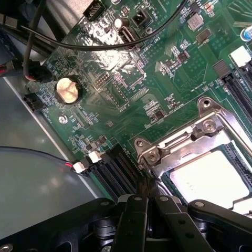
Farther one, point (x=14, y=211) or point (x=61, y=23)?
point (x=61, y=23)
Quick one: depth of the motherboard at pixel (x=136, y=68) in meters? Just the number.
0.142
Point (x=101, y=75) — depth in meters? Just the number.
0.153
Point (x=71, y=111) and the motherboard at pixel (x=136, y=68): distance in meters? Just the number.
0.067
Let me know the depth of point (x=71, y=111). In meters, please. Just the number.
0.174
